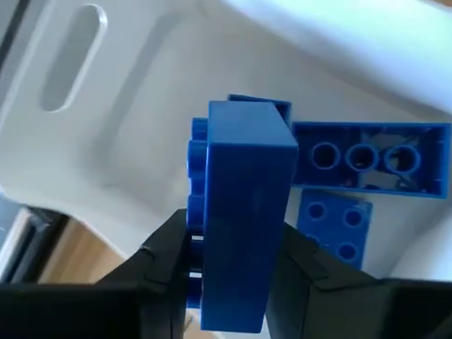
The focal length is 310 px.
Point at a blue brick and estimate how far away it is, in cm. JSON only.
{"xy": [252, 146], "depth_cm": 6.3}
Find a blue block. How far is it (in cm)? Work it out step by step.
Location: (372, 158)
Opposite edges: (370, 192), (371, 124)
Size in pixels = sqrt((371 - 370)^2 + (192 - 124)^2) = 68 px
Actual size: about 3.1 cm
Distance from the camera = focal length * actual size / size in pixels = 310 * 3.1 / 68 = 14.1 cm
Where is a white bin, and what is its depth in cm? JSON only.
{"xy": [369, 60], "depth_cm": 13.3}
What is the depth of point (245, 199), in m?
0.07
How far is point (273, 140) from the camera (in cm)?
6.5
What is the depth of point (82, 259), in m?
0.23
